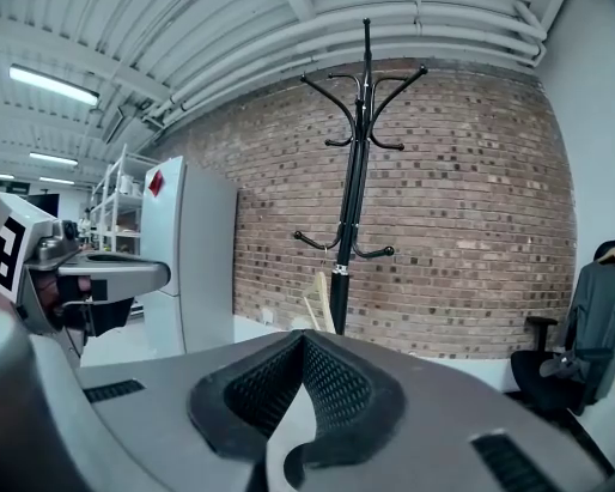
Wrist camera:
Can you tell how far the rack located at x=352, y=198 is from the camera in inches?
17.8 inches from the camera.
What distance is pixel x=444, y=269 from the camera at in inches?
36.3 inches, roughly.
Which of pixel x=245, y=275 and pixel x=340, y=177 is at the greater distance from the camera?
Probably pixel x=245, y=275.
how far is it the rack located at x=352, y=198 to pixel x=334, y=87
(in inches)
My estimate is 51.7 inches.
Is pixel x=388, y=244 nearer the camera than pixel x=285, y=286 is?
Yes.
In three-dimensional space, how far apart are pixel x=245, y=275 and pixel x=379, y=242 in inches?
I'd say 42.1 inches.
